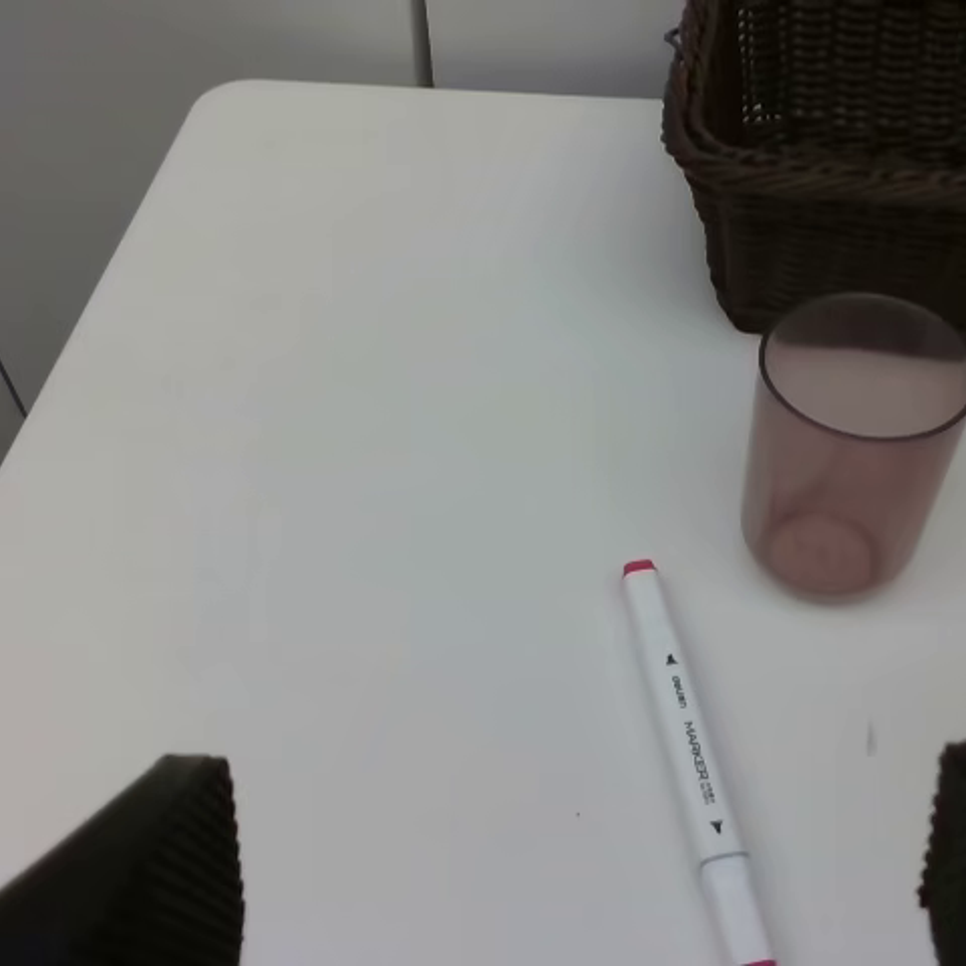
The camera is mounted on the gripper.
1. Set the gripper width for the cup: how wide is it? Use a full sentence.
The span of the cup from edge to edge is 6.0 cm.
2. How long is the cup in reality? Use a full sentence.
The length of the cup is about 10.0 cm.
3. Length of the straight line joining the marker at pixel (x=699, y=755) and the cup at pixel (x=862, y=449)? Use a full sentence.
distance from the marker to the cup is roughly 10.0 cm
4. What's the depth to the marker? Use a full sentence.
The distance from the camera to the marker is 35.8 cm.
